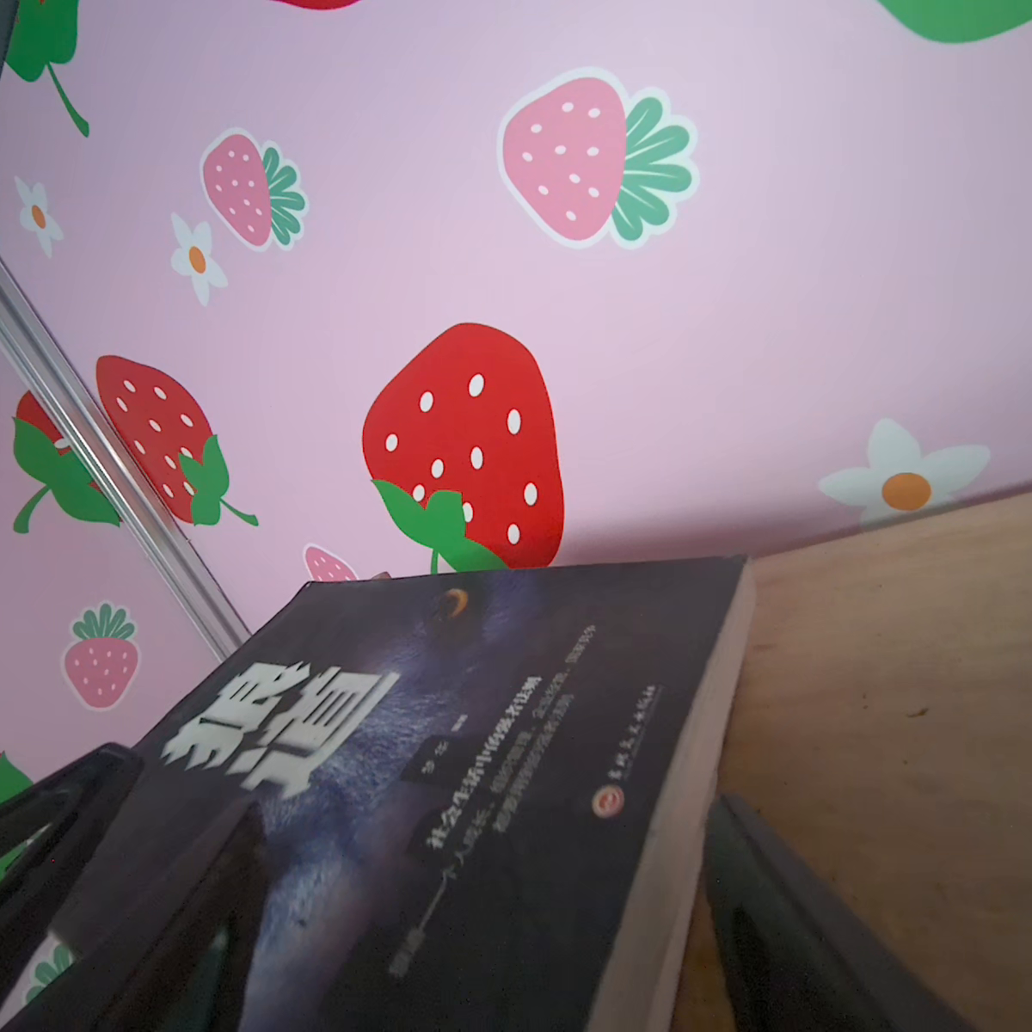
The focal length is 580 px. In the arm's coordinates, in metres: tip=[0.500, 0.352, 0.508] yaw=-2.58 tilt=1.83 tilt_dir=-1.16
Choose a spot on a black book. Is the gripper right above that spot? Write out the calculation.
Black book: pixel (469, 733)
Going straight down, the gripper lands at: (575, 981)
Error right in the picture ≈ -0.015 m
Error up in the picture ≈ 0.066 m
Picture right, in the arm's axes = (cos(yaw), sin(yaw)) = (cos(-2.58), sin(-2.58)) = (-0.846, -0.533)
Picture up, in the arm's axes = (-sin(yaw), cos(yaw)) = (0.533, -0.846)
Move = error right × picture right + error up × picture up = -0.015 × (-0.846, -0.533) + 0.066 × (0.533, -0.846) = (0.048, -0.048) m
Target = tip + move = (0.500, 0.352) + (0.048, -0.048) = (0.548, 0.304) m
Length of the move = √(0.048² + (-0.048)²) = 0.068 m
Lined up (within 0.02 m)? 0.068 ≥ 0.02, so no
